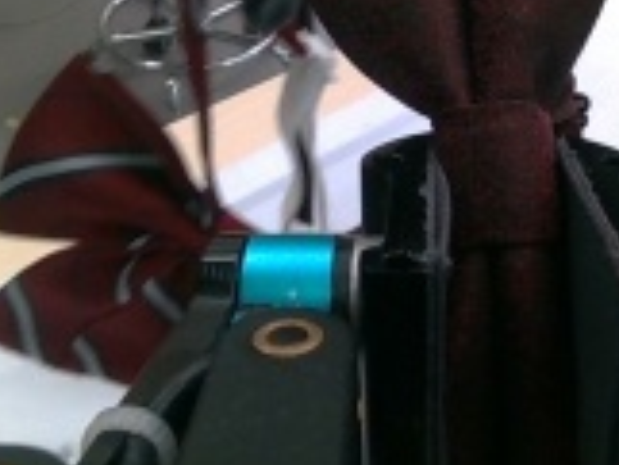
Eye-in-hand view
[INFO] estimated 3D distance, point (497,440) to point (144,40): 146.0 cm
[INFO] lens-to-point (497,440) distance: 8.8 cm
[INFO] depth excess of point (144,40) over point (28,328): 119.3 cm
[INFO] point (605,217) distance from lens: 7.8 cm
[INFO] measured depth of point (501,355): 8.8 cm
